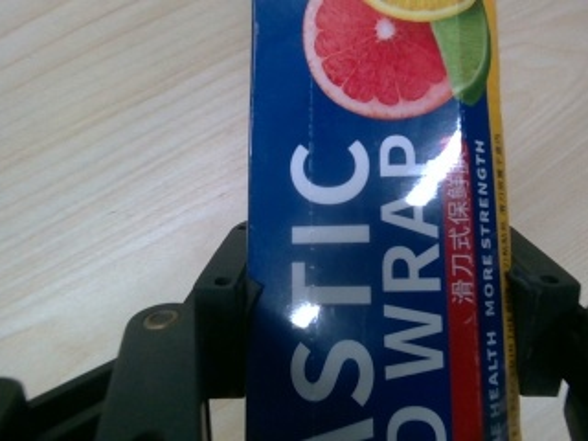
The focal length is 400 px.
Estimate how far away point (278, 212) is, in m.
0.077
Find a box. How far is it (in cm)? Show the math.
Location: (381, 362)
Edges: (250, 220), (506, 220)
Size in pixels = 506 - 250 = 256 px
Real size ≈ 5.0 cm
Depth = focal length · real size / size in pixels = 400 · 5.0 / 256 = 7.8 cm
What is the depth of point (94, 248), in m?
0.165
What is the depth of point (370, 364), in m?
0.072
